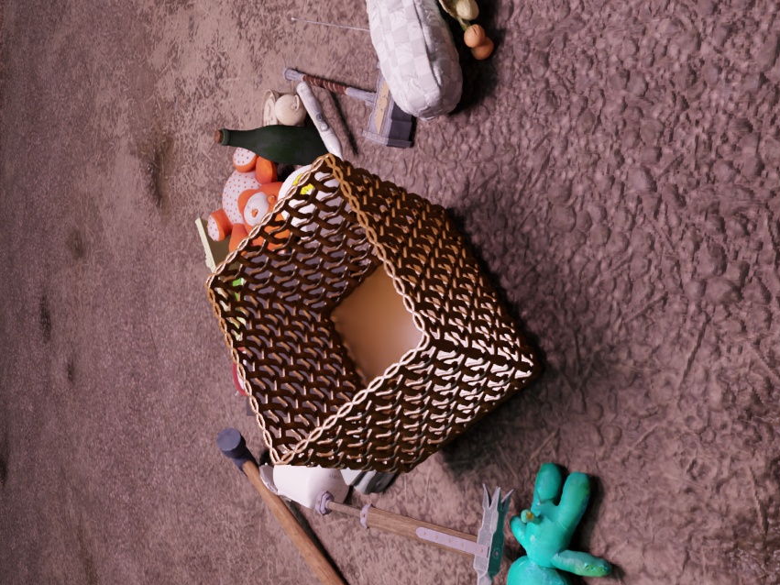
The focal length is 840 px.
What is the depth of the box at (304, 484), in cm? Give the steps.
Opposite edges: (264, 483), (349, 488)
Actual size parallel to the image plane ≈ 12.4 cm
Apparent size = √((349 - 264)² + (488 - 483)²) = 85 px
Distance = focal length × actual size / apparent size = 840 × 12.4 / 85 = 122.5 cm
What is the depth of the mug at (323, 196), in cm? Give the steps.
Opposite edges: (299, 168), (336, 236)
Actual size parallel to the image plane ≈ 10.6 cm
Apparent size = √((336 - 299)² + (236 - 168)²) = 77 px
Distance = focal length × actual size / apparent size = 840 × 10.6 / 77 = 115.6 cm
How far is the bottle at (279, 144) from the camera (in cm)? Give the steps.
Opposite edges: (217, 142), (325, 145)
Actual size parallel to the image plane ≈ 15.1 cm
Apparent size = √((325 - 217)² + (145 - 142)²) = 108 px
Distance = focal length × actual size / apparent size = 840 × 15.1 / 108 = 117.4 cm
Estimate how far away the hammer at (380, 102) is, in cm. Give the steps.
Opposite edges: (293, 67), (403, 148)
Actual size parallel to the image plane ≈ 18.6 cm
Apparent size = √((403 - 293)² + (148 - 67)²) = 137 px
Distance = focal length × actual size / apparent size = 840 × 18.6 / 137 = 114.0 cm
